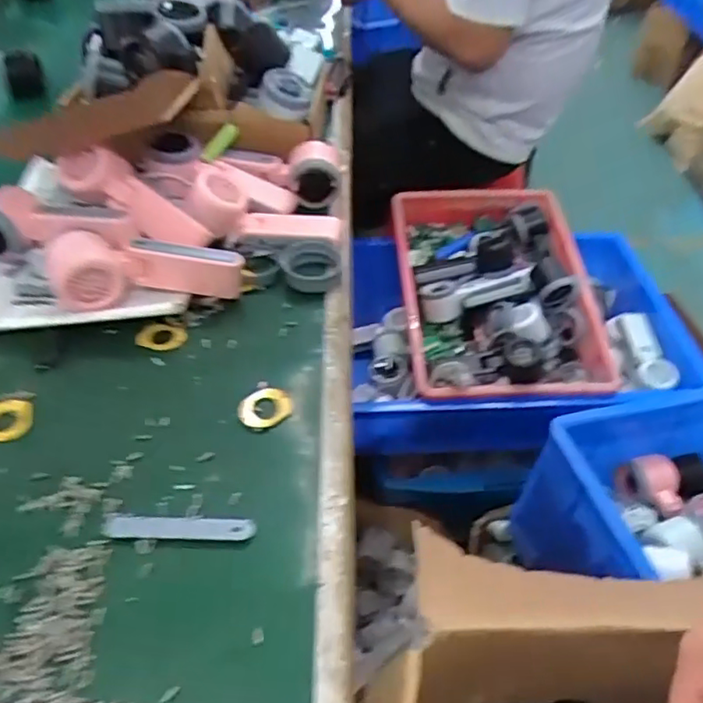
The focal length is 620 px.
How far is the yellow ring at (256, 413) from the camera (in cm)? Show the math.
Endpoints: (237, 410), (293, 410)
Physical span ≈ 4.4 cm
Span in the image = 293 − 237 = 56 px
Depth = focal length × physical span / span in the image = 620 × 4.4 / 56 = 48.7 cm
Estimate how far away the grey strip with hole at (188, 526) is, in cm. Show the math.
Endpoints: (103, 526), (256, 531)
Physical span ≈ 10.1 cm
Span in the image = √((256 − 103)² + (531 − 526)²) = 153 px
Depth = focal length × physical span / span in the image = 620 × 10.1 / 153 = 40.9 cm
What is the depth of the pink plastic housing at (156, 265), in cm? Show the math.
Endpoints: (45, 267), (243, 267)
Physical span ≈ 17.8 cm
Span in the image = 243 − 45 = 198 px
Depth = focal length × physical span / span in the image = 620 × 17.8 / 198 = 55.7 cm
